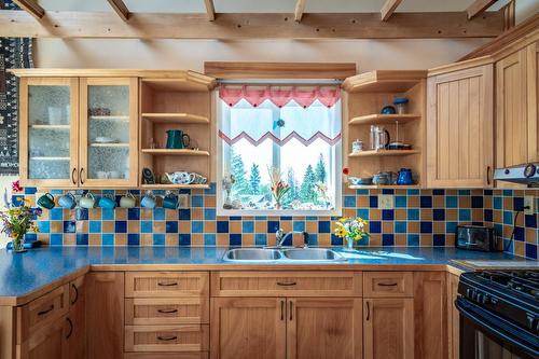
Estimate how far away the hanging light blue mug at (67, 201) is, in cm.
240.0
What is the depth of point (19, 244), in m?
2.273
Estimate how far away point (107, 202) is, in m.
2.398
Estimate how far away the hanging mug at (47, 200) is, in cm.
238.1
